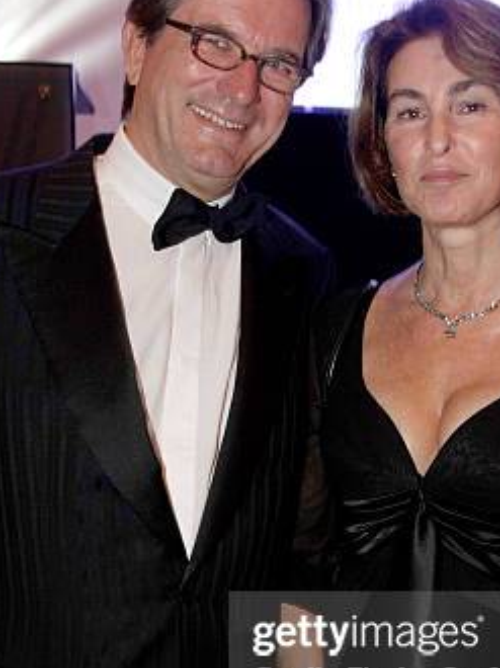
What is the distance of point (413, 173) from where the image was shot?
5.78ft

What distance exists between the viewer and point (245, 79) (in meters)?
1.76

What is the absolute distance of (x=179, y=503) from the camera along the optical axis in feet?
5.44

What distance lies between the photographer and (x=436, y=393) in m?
1.76

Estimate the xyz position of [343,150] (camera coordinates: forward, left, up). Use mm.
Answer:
(8350, -539, 1055)

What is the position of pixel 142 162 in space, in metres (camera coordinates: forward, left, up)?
(1.77, 0.13, 0.21)

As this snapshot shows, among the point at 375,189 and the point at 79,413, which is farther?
the point at 375,189

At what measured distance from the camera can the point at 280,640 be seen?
1.77 m

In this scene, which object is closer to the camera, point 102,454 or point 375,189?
point 102,454

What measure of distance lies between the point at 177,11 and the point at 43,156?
207 inches

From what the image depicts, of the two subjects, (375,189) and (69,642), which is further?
(375,189)

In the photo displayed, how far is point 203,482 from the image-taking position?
1.66 m

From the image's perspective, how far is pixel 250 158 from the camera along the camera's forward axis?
1818 mm

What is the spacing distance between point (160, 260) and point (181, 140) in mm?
147

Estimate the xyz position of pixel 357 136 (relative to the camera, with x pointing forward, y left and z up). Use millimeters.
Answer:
(1910, -142, 260)

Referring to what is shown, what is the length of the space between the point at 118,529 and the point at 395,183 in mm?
629

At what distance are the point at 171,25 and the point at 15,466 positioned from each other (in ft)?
1.93

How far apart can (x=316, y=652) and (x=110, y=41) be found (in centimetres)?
683

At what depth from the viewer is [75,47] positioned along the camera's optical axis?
8.28 m

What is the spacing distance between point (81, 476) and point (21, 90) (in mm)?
5611

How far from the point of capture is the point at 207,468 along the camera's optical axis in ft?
5.46
